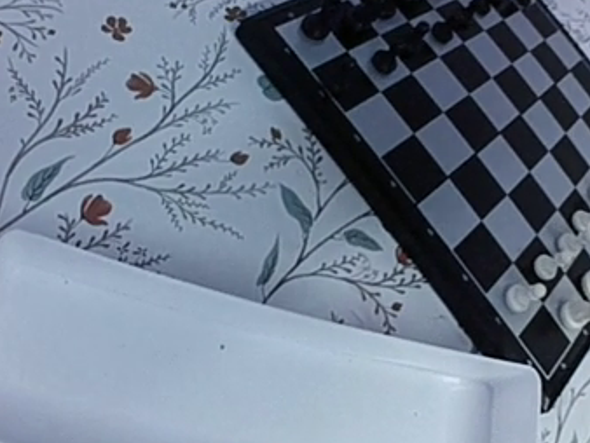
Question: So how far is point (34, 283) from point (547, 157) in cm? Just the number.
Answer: 32.5

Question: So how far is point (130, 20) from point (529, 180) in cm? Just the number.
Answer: 26.4

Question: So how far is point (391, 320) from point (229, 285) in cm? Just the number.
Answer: 8.9

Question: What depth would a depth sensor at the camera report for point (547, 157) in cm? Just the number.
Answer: 38.0

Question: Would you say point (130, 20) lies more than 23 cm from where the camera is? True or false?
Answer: true

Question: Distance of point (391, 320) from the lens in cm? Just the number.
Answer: 30.8

